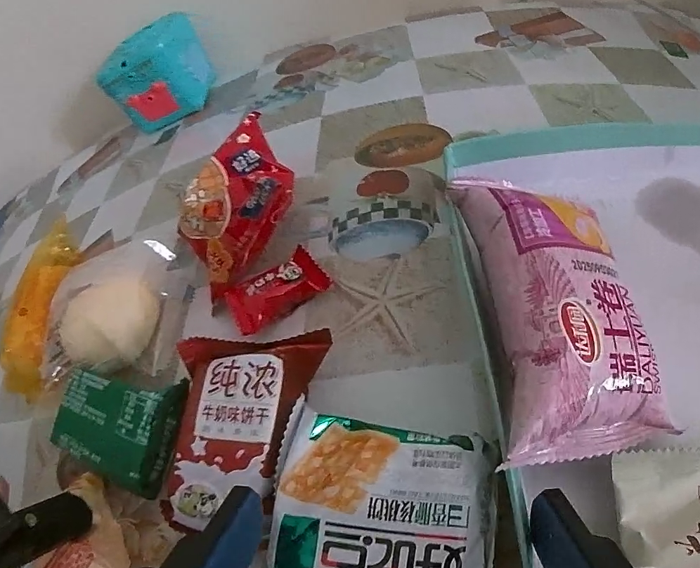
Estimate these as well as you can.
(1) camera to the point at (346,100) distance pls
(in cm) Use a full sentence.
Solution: From where the picture was taken, the point at (346,100) is about 28.0 centimetres away.
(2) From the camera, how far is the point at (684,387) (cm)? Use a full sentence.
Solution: The distance from the camera to the point at (684,387) is 11.8 centimetres.
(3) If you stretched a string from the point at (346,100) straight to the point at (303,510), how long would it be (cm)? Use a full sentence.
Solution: In the real scene, the point at (346,100) and the point at (303,510) are separated by 25.5 centimetres, point to point.
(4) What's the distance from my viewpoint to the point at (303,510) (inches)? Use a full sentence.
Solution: The camera sees the point at (303,510) at a depth of 4.4 inches.
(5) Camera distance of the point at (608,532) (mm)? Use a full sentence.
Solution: From the lens, the point at (608,532) is about 102 millimetres away.
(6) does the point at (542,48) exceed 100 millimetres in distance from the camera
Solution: Yes.
